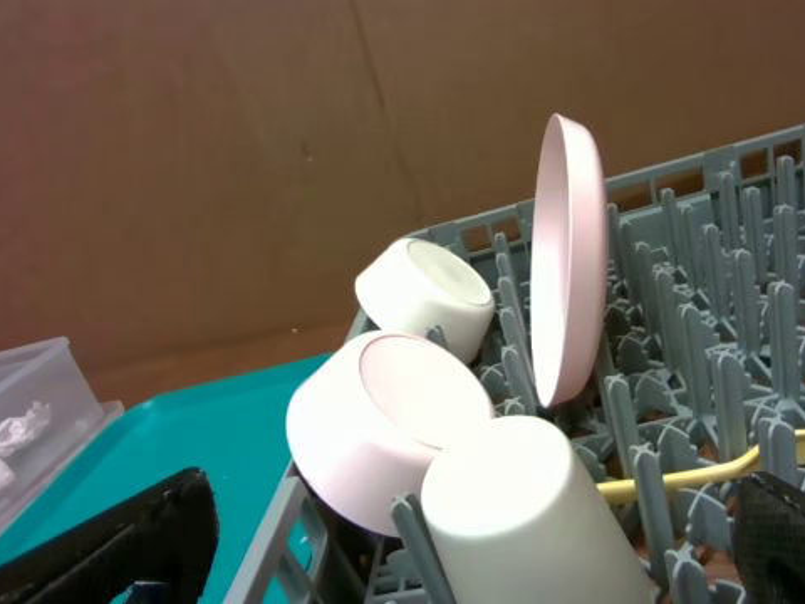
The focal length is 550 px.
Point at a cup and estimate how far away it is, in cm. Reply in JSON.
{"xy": [394, 400], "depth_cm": 27.7}
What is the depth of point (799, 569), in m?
0.08
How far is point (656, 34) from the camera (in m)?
0.51
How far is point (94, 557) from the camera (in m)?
0.07
